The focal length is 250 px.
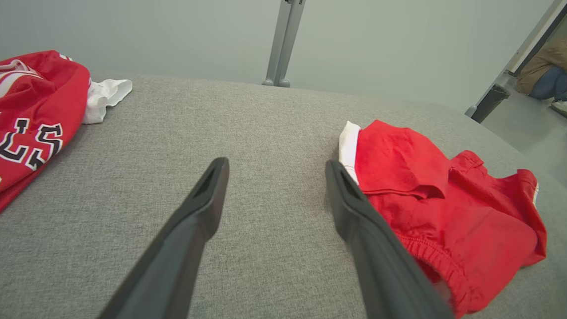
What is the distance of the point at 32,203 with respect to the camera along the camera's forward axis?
6.76 inches

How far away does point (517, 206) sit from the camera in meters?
0.302

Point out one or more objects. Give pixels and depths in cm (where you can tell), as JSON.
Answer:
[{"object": "shorts", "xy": [449, 207], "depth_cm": 23.0}, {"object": "person", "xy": [556, 67]}]

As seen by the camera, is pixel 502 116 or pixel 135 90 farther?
pixel 502 116

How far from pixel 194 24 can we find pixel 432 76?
0.861 metres

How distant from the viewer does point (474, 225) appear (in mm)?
223

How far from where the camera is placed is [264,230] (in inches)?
8.32

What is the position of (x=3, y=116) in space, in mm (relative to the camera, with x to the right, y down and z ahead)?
(-259, -40, 196)

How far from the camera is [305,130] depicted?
336 mm

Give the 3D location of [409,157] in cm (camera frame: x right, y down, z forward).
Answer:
(12.6, -0.2, 24.9)

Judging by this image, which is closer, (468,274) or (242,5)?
(468,274)

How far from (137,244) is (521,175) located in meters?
0.441

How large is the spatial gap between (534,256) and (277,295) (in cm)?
29.7

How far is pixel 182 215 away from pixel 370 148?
22.5 centimetres

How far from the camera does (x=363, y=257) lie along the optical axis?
7.0 cm

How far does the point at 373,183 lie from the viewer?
229mm

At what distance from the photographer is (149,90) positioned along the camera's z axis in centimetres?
32.7

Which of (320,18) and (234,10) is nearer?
(234,10)
